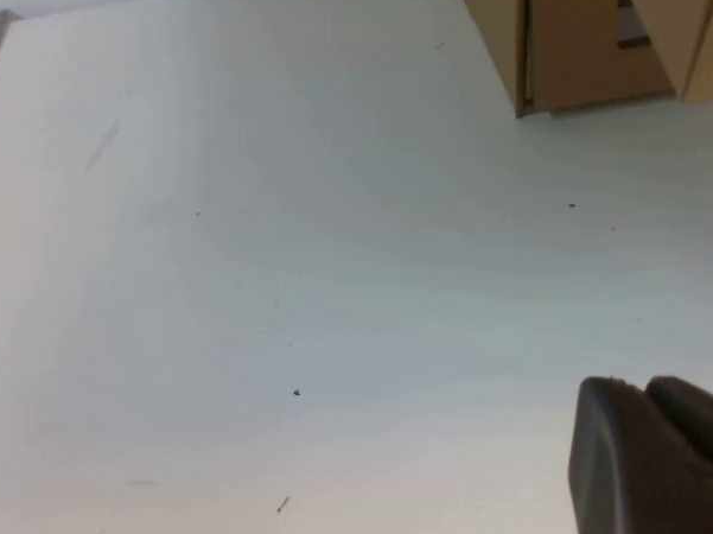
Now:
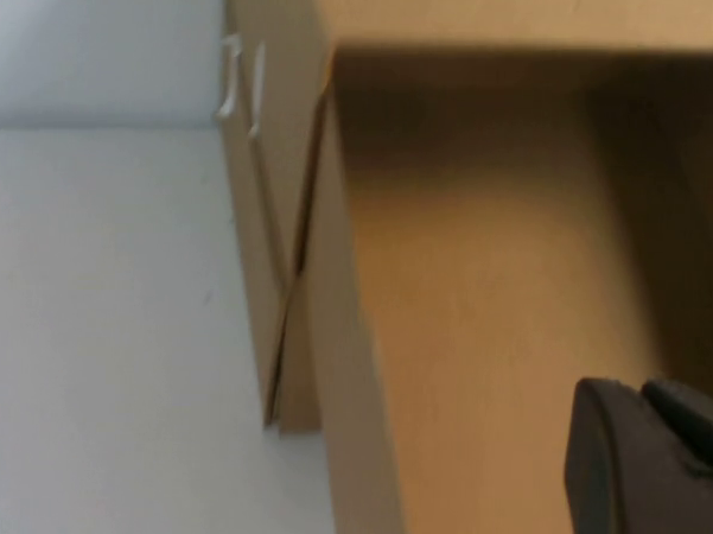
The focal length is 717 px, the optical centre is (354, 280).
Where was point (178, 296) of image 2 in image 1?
[412, 39]
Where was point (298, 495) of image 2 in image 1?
[569, 154]
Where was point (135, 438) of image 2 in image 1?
[380, 132]
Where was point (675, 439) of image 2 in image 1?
on the gripper
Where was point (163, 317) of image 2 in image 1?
[397, 53]
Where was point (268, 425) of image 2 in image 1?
[522, 115]
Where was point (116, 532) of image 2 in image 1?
[368, 195]
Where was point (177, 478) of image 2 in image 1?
[427, 154]
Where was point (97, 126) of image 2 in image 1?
out of view
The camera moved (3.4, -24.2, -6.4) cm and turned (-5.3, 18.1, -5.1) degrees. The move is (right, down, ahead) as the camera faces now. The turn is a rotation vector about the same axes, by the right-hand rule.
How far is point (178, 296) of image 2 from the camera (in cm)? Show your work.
Same point in image 1: (412, 39)
Lens distortion: small
Corrected for the turn = (412, 39) rotated by (5.3, -18.1, 5.1) degrees = (206, -48)
Shift in y = -48 − 296 = -344 px
Pixels from centre = -48 − 280 = -328 px
Depth = (focal length × move down − pixels from centre × move ahead) ÷ shift = (717 × (-24.2) − (-328) × (-6.4)) ÷ (-344) = (-17351.4 − 2099.2) ÷ (-344) = -19450.6 ÷ (-344) = 56.5 cm
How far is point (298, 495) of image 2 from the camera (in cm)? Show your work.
Same point in image 1: (569, 154)
Lens distortion: small
Corrected for the turn = (569, 154) rotated by (5.3, -18.1, 5.1) degrees = (351, 100)
Shift in y = 100 − 495 = -395 px
Pixels from centre = 100 − 280 = -180 px
Depth = (focal length × move down − pixels from centre × move ahead) ÷ shift = (717 × (-24.2) − (-180) × (-6.4)) ÷ (-395) = (-17351.4 − 1152) ÷ (-395) = -18503.4 ÷ (-395) = 46.8 cm
